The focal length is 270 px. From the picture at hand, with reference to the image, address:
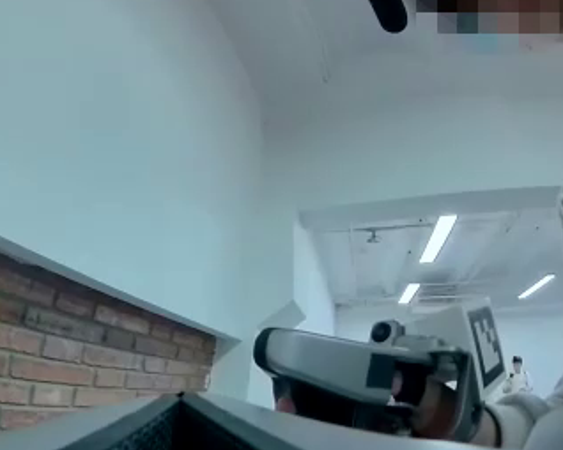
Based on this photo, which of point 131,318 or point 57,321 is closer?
point 57,321

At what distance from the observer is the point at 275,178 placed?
1.72m

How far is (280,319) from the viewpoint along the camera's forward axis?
4.201ft

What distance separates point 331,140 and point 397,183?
48.3cm

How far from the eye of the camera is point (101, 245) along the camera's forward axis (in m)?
0.47

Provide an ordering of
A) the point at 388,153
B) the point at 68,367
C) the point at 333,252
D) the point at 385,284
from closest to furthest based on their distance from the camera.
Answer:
the point at 68,367, the point at 388,153, the point at 333,252, the point at 385,284

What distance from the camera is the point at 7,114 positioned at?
29.0cm

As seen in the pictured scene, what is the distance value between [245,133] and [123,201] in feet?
3.62

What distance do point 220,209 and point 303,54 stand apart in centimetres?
137.1

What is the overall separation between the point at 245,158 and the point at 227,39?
842mm

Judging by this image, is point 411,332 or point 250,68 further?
point 250,68

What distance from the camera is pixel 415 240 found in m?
3.99

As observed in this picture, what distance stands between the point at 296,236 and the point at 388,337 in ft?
3.96

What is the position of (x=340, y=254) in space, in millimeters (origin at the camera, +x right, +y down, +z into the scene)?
(929, 439, 4351)

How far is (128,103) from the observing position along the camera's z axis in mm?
612

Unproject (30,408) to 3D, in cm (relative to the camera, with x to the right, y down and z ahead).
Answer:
(-50.7, 39.8, 31.5)

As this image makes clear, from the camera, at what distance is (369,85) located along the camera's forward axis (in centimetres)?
186.7

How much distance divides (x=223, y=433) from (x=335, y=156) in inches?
67.46

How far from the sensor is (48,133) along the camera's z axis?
37.1 cm

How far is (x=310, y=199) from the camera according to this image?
1586 mm

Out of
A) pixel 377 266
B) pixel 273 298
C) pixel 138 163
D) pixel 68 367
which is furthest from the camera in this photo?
pixel 377 266

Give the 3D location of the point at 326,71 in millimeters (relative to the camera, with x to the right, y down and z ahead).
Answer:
(370, -1080, 1911)

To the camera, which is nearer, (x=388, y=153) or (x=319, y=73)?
(x=388, y=153)
